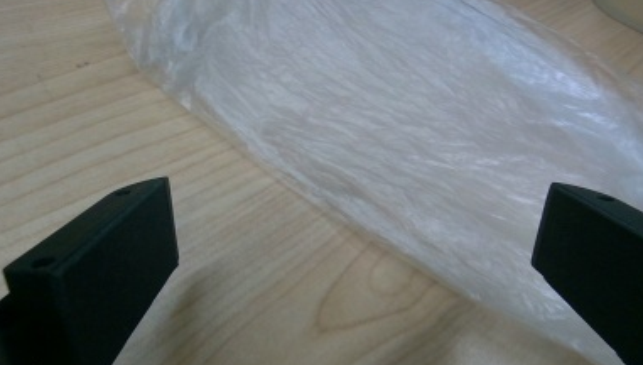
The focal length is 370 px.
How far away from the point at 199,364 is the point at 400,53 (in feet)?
0.49

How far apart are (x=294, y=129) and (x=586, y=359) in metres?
0.12

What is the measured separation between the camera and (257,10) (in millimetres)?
177

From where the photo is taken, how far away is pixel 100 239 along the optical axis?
0.06m

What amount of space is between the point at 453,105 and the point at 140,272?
0.14 m

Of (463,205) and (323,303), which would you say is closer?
(323,303)

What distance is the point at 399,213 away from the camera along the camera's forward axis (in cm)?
12.5

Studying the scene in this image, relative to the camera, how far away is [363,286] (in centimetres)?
11.1

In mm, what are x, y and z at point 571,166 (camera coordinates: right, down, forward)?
(101, -6, 147)

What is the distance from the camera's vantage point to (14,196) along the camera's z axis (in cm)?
11.2

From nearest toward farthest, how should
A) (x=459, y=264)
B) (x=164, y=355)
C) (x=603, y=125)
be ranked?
1. (x=164, y=355)
2. (x=459, y=264)
3. (x=603, y=125)

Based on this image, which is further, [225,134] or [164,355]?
[225,134]

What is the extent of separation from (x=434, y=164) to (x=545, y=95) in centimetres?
7.7

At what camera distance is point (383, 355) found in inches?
3.95

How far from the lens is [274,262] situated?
0.11m

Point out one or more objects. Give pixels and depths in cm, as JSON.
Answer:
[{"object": "bag", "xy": [436, 120], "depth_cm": 15.2}]

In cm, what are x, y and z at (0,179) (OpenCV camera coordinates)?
(-10.1, -0.1, 11.4)

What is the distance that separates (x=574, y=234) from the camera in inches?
3.05
